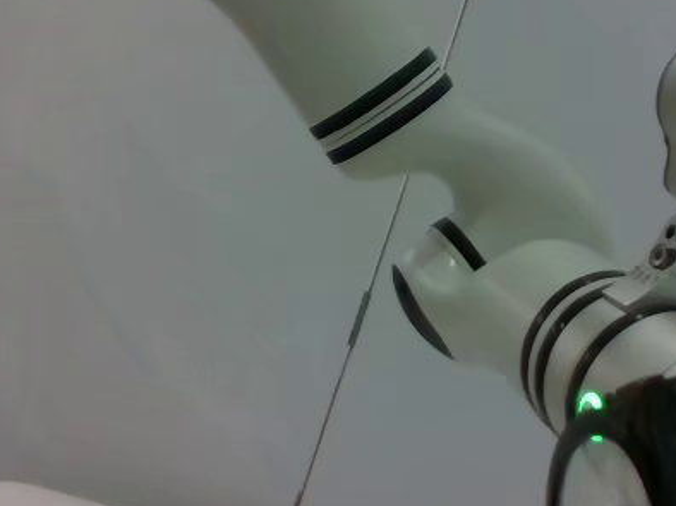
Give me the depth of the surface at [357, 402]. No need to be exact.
75 cm.
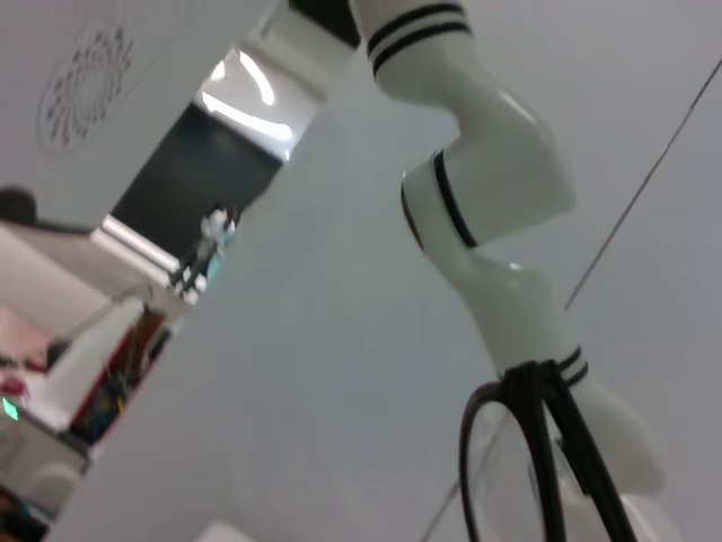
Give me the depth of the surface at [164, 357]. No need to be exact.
79 cm.
